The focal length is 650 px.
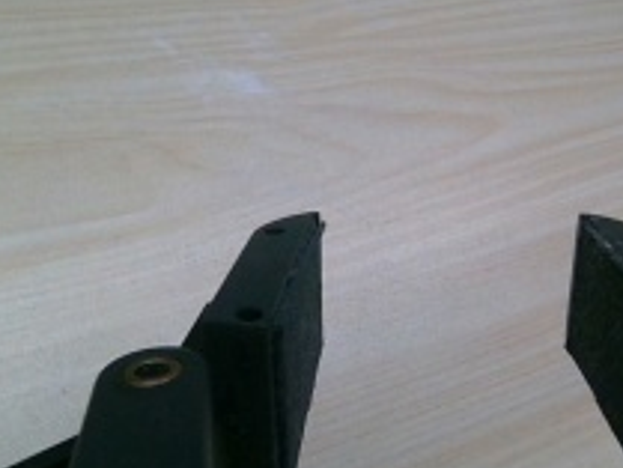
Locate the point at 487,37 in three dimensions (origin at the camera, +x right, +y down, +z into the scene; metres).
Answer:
(0.074, -0.082, 0.266)

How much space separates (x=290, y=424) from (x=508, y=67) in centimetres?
21.2

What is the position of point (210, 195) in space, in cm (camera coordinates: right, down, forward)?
(-2.9, -1.1, 20.3)

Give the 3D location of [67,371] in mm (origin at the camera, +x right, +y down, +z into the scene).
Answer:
(-59, 34, 168)

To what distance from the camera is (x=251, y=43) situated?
0.793ft

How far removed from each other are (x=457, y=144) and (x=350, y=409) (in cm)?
10.7

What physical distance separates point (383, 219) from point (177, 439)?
0.148 meters

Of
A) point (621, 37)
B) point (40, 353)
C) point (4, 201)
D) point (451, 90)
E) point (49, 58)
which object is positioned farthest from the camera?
point (621, 37)

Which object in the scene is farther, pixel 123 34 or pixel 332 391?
pixel 123 34

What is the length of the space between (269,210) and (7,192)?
72 mm

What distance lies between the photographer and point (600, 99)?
256 millimetres

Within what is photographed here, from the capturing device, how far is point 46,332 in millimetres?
173

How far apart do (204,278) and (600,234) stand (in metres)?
0.117

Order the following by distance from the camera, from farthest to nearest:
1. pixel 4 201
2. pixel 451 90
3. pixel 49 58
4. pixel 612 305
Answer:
1. pixel 451 90
2. pixel 49 58
3. pixel 4 201
4. pixel 612 305

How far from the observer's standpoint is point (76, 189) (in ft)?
0.648

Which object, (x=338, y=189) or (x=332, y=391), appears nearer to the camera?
(x=332, y=391)

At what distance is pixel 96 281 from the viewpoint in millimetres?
182

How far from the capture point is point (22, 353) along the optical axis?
169mm

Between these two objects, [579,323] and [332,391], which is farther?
[332,391]

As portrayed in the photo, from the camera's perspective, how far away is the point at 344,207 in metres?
0.207

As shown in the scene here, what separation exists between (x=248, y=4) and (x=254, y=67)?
3.3cm

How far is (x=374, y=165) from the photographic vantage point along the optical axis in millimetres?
219

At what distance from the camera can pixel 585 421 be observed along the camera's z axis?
17.7 cm
